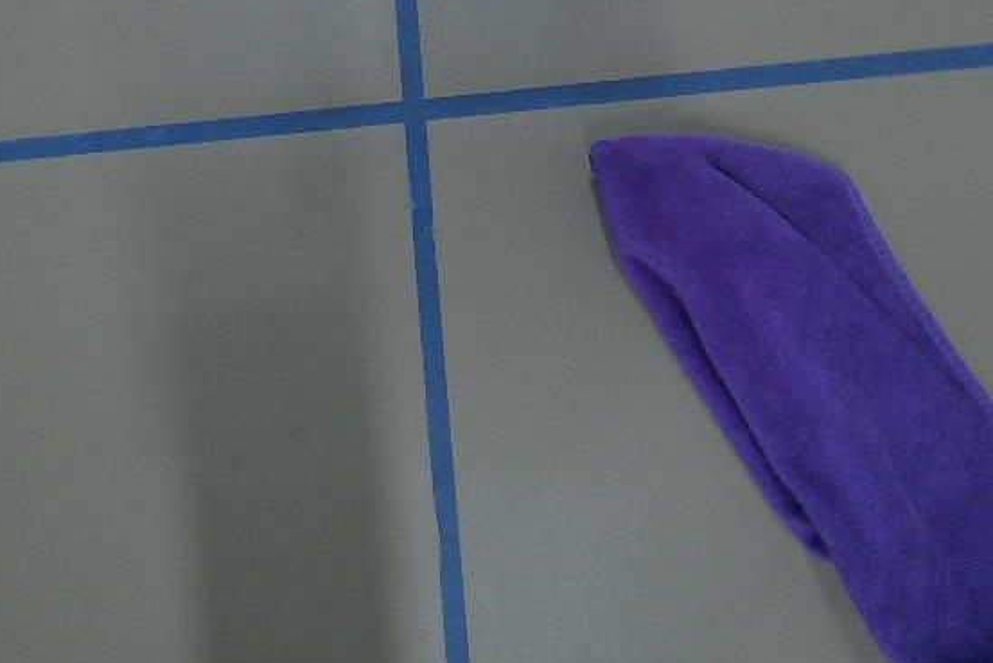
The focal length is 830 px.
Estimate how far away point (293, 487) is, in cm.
37.1
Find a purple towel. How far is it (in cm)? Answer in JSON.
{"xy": [764, 268], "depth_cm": 35.3}
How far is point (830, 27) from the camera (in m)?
0.364
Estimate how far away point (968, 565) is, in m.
0.340
